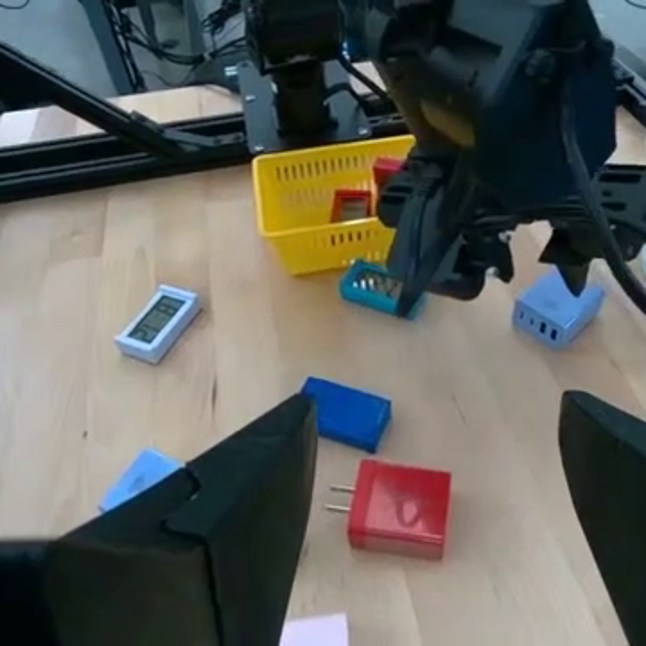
Q1. Tell me how wide the red block at column 399, row 510 is. A rough figure will do. Don't use digits.
A1. five centimetres

